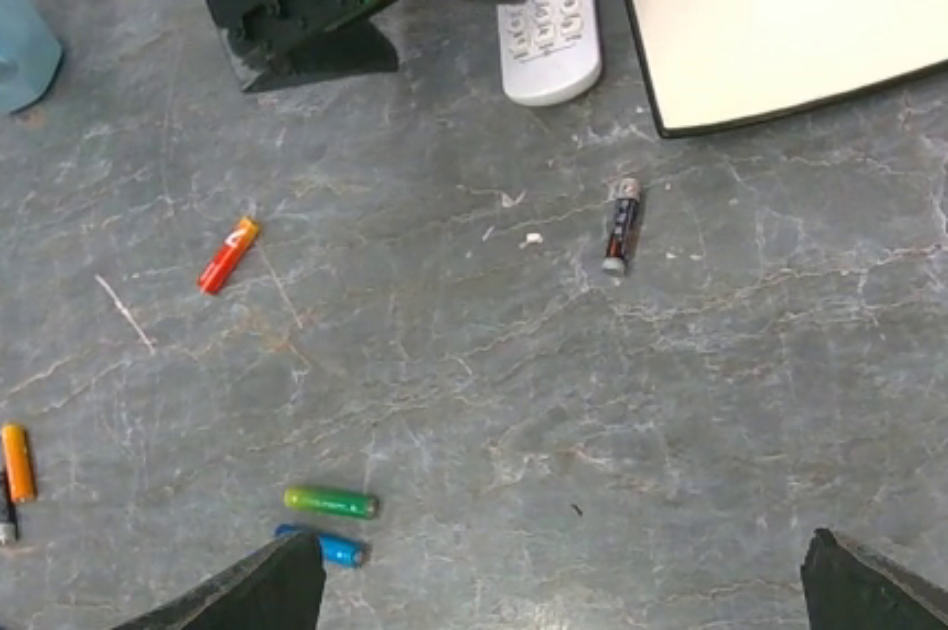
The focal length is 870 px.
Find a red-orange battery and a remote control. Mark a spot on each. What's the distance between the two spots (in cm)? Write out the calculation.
Red-orange battery: pixel (245, 234), depth: about 43.1 cm
Remote control: pixel (547, 36), depth: about 38.5 cm
Gap in the image plane: about 17.1 cm
Depth gap = 43.1 - 38.5 = 4.6 cm
Total distance = sqrt(gap in the image plane^2 + depth gap^2) = sqrt(17.1^2 + 4.6^2) = 17.7 cm
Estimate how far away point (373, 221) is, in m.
0.418
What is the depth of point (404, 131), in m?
0.425
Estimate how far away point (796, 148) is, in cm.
35.8
